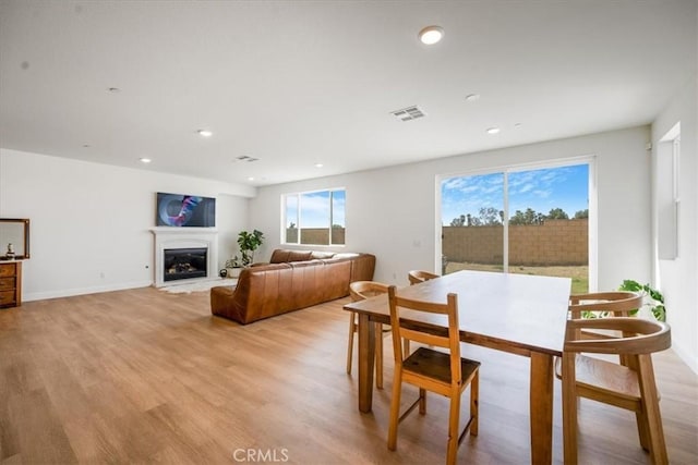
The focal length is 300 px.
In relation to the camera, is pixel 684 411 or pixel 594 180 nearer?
pixel 684 411

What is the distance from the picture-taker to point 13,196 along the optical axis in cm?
506

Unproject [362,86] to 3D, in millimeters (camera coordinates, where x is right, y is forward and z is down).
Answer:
(130, 2828, -1391)

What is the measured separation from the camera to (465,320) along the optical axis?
163 cm

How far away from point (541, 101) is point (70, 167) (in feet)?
25.4

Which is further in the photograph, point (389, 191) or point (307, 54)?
point (389, 191)

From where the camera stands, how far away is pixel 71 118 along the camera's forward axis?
360cm

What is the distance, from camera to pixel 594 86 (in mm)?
2840

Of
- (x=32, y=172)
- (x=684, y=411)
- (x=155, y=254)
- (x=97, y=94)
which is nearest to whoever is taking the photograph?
(x=684, y=411)

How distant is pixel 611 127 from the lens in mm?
3945

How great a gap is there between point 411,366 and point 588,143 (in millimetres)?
4423

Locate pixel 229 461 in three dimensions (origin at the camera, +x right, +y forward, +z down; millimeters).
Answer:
(-651, 1620, 1249)

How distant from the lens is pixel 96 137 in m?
4.36

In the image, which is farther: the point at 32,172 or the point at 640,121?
the point at 32,172

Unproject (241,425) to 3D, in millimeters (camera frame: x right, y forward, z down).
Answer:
(-694, 1918, 1246)

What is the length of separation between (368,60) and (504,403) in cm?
283

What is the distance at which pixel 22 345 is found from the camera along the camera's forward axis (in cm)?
318

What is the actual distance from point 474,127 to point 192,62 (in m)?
3.31

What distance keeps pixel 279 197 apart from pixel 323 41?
660 cm

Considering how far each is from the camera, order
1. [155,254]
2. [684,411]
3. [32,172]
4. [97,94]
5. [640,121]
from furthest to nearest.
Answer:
[155,254]
[32,172]
[640,121]
[97,94]
[684,411]

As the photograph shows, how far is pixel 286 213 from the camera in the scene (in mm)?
8594

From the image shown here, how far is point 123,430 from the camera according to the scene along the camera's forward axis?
6.10 ft

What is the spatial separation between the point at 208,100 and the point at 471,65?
8.54ft
